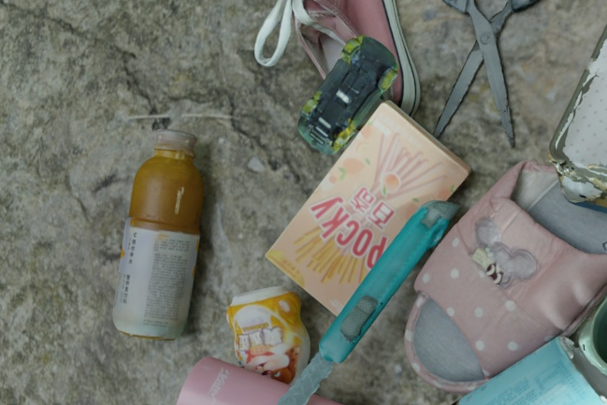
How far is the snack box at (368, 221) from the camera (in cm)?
66.7
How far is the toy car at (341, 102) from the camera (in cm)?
63.6
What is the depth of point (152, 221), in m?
0.75
